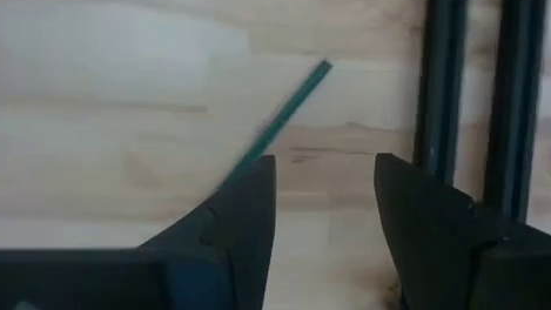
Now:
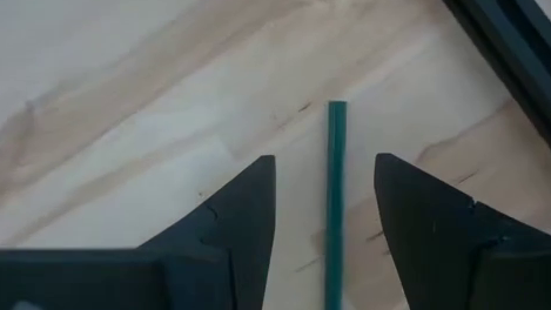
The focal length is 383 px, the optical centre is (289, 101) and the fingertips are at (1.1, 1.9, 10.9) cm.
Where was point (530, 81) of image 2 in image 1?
[428, 126]
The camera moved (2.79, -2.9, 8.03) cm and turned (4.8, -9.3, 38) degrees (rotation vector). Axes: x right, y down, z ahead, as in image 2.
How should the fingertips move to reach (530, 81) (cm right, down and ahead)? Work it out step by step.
In image 1: (428, 126)
Lens distortion: small
Corrected for the turn = (428, 126) rotated by (-4.8, 9.3, -38) degrees = (494, 40)
Parallax in y = 40 - 81 = -41 px
Pixels from centre = 40 - 101 = -61 px
Depth = (focal length · move down - pixels from centre · move ahead) / parallax = (383 · (-2.9) - (-61) · 8.03) / (-41) = (-1110.7 - (-489.83)) / (-41) = -620.87 / (-41) = 15.1 cm
Right of the camera = (x - centre x) · depth / focal length = (530 - 289) · 15.1 / 383 = 9.5 cm
Down from the camera = (y - centre y) · depth / focal length = (81 - 101) · 15.1 / 383 = -0.8 cm
Offset = (right, down, depth) - fingertips = (9.5, -0.8, 15.1) - (1.1, 1.9, 10.9) = (8.4, -2.7, 4.2) cm
Between the fingers? no
